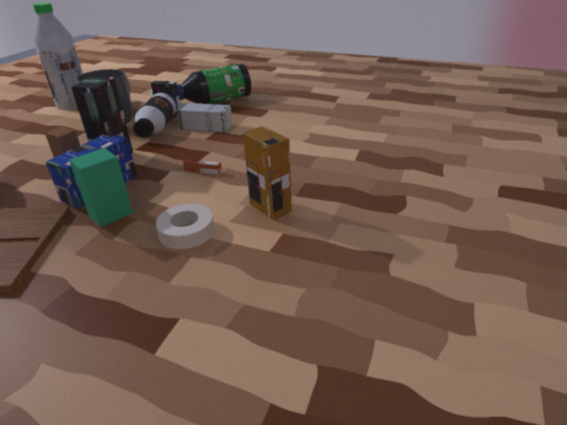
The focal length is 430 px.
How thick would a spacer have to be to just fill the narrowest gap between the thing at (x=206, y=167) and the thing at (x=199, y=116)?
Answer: around 13.2 centimetres
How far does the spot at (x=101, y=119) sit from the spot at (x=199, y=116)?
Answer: around 17.0 centimetres
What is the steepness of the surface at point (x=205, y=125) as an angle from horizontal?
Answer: around 90°
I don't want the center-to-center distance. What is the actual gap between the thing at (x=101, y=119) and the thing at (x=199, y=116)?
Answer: around 10.1 centimetres
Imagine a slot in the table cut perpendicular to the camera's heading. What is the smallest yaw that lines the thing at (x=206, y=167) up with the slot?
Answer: around 15°
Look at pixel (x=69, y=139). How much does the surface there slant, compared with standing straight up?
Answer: around 0°
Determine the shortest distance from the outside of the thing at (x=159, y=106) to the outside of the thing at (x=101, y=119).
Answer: around 3.3 centimetres
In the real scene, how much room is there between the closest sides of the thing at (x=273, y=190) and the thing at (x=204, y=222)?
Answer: around 5.7 centimetres
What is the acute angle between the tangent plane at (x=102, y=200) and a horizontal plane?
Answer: around 90°
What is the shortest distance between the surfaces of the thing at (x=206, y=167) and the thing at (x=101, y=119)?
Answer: around 10.4 centimetres
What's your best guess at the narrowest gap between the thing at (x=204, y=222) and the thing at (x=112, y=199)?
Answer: around 5.4 centimetres
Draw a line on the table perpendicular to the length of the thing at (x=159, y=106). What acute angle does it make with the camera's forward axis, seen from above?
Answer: around 86°
